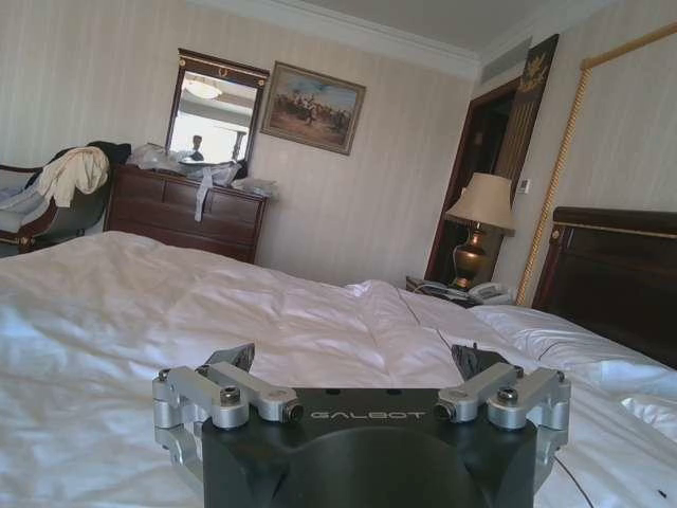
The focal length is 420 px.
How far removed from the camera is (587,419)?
74.8cm

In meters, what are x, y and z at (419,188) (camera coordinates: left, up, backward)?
(-0.797, 0.633, -3.853)

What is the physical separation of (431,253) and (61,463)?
3.68 meters

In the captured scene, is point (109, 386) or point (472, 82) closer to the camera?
point (109, 386)

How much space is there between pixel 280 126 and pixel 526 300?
2.46 meters

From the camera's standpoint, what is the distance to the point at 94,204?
313.0cm

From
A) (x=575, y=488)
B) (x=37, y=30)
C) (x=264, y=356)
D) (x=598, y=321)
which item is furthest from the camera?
(x=37, y=30)

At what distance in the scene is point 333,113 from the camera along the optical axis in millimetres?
3657

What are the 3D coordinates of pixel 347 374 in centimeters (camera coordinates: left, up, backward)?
(-3.0, -24.9, -88.1)

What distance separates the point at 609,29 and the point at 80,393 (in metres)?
2.71

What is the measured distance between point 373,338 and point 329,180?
9.032ft

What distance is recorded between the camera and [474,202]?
2482mm

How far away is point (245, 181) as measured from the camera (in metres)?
3.27

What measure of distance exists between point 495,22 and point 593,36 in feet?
3.42

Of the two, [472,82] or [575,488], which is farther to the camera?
[472,82]

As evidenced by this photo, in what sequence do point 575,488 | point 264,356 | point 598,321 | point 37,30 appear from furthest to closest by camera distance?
point 37,30, point 598,321, point 264,356, point 575,488

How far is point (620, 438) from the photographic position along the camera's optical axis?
2.288ft

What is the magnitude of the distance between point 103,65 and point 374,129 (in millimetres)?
2357

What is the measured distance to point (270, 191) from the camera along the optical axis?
327.9cm

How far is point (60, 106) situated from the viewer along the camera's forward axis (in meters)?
3.43

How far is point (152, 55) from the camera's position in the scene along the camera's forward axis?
3445 millimetres

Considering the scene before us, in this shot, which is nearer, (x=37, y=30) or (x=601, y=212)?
(x=601, y=212)

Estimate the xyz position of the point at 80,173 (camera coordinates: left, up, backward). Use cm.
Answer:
(172.0, 57.2, -279.7)
